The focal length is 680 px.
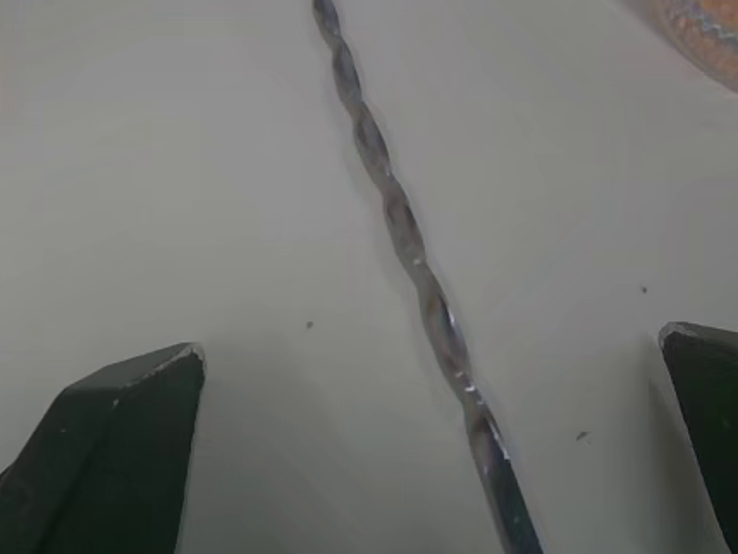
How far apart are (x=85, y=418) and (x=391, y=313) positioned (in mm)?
51

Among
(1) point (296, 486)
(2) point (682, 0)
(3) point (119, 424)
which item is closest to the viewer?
(3) point (119, 424)

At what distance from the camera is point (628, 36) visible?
0.498 feet

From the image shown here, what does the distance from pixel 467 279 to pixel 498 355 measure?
1.4 centimetres

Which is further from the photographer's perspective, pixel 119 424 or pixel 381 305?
pixel 381 305

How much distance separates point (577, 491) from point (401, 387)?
28mm

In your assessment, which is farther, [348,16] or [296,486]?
[348,16]

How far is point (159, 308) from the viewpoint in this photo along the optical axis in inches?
4.24

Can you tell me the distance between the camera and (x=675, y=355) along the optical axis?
93mm

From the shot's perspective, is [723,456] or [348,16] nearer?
[723,456]

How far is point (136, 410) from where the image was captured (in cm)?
7.5

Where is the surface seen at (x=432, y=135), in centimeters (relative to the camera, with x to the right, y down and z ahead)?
(1.2, -2.7, 13.0)

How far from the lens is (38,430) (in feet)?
0.22

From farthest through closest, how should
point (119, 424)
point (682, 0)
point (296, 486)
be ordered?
point (682, 0) → point (296, 486) → point (119, 424)

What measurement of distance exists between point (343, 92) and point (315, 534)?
0.09 metres

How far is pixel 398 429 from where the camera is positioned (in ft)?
0.32

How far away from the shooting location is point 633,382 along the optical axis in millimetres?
101

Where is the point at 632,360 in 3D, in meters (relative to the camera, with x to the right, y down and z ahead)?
(0.040, 0.013, 0.103)

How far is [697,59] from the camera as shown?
147 mm

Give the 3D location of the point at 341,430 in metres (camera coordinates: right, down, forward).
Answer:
(-0.004, 0.022, 0.096)

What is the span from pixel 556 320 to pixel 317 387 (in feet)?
0.13

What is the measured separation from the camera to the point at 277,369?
4.01 inches

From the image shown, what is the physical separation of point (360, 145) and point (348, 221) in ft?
0.06
